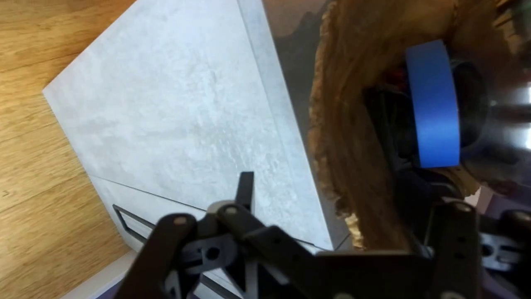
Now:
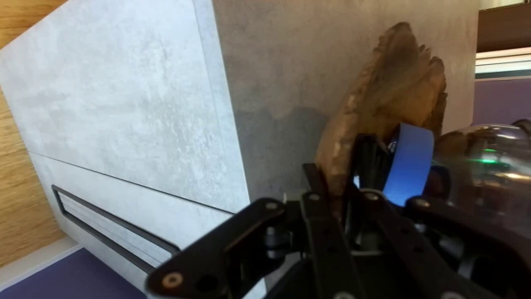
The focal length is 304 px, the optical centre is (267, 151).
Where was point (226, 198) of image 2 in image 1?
[298, 227]
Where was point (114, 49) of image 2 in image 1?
[158, 75]
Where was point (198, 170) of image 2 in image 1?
[263, 197]
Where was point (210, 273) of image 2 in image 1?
on the gripper
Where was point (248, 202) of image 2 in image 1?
[326, 233]
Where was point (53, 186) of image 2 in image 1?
[114, 205]
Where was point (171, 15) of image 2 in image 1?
[217, 34]
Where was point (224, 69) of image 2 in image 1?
[286, 89]
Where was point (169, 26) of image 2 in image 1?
[215, 46]
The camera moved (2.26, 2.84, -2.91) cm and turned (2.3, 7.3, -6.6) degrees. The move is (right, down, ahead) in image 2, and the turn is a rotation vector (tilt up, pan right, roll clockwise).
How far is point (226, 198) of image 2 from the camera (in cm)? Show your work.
In image 1: (298, 227)
Lens distortion: small
Corrected for the turn = (298, 227) rotated by (-2.3, -7.3, 6.6) degrees = (250, 241)
Disparity in y = 241 − 198 = 43 px
Pixels from centre = 241 − 151 = 90 px
Depth = (focal length × move down − pixels from centre × move ahead) / disparity = (304 × 2.84 − 90 × (-2.91)) / 43 = (863.36 − (-261.9)) / 43 = 1125.26 / 43 = 26.2 cm
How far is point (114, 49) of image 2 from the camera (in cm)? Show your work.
In image 1: (158, 75)
Lens distortion: small
Corrected for the turn = (158, 75) rotated by (-2.3, -7.3, 6.6) degrees = (123, 69)
Disparity in y = 69 − 49 = 20 px
Pixels from centre = 69 − 151 = -82 px
Depth = (focal length × move down − pixels from centre × move ahead) / disparity = (304 × 2.84 − (-82) × (-2.91)) / 20 = (863.36 − 238.62) / 20 = 624.74 / 20 = 31.2 cm
